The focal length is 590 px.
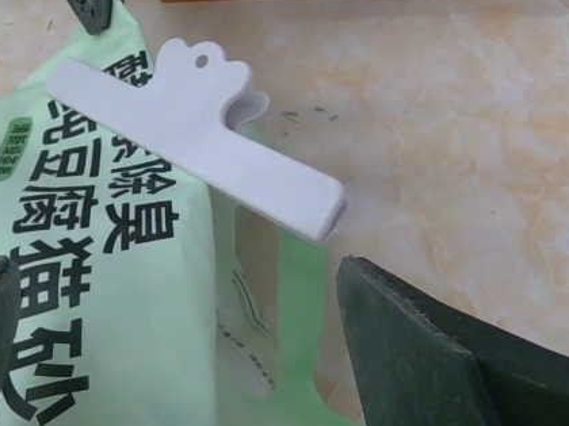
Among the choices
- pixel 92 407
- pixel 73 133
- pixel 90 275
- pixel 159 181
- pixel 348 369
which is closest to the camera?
pixel 92 407

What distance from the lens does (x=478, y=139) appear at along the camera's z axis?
1.172 ft

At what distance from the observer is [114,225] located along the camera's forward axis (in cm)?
17.7

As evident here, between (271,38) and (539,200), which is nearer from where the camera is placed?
(539,200)

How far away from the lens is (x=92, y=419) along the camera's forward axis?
13.9 centimetres

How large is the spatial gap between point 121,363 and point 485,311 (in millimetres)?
225

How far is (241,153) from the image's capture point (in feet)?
0.622

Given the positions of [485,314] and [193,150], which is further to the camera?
[485,314]

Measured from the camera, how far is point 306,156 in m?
0.350

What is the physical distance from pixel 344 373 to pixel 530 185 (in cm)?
14.9

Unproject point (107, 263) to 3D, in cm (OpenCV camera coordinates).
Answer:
(-5.2, 1.5, 16.6)

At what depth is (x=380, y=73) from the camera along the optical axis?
0.373 meters

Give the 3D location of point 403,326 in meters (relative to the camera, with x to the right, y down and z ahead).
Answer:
(0.021, 0.021, 0.113)

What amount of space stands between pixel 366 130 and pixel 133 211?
0.207m

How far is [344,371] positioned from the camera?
0.305m

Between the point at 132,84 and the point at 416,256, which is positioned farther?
the point at 416,256

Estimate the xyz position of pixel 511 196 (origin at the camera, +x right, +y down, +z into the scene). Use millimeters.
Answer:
(124, -9, 345)

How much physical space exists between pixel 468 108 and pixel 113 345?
0.281 meters

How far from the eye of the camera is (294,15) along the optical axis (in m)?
0.389

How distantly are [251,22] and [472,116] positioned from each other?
151 millimetres

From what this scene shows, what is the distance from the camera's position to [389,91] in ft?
1.209

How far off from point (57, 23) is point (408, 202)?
0.260 meters

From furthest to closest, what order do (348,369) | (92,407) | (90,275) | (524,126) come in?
(524,126)
(348,369)
(90,275)
(92,407)
